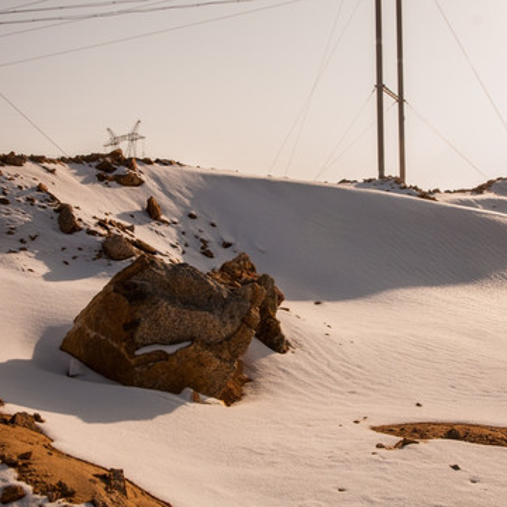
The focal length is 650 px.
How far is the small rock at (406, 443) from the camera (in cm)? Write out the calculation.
Edge pixels: (394, 448), (417, 440)
Real span ≈ 22.8 cm
Span in the image = √((417 - 394)² + (448 - 440)²) = 24 px
Distance = focal length × real span / span in the image = 650 × 22.8 / 24 = 617.5 cm
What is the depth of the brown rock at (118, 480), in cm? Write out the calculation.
Edge pixels: (119, 468), (122, 495)
Real span ≈ 17.8 cm
Span in the image = √((122 - 119)² + (495 - 468)²) = 27 px
Distance = focal length × real span / span in the image = 650 × 17.8 / 27 = 428.5 cm
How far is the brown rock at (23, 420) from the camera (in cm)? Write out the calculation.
Edge pixels: (7, 420), (41, 430)
Real span ≈ 28.0 cm
Span in the image = √((41 - 7)² + (430 - 420)²) = 35 px
Distance = focal length × real span / span in the image = 650 × 28.0 / 35 = 520.0 cm
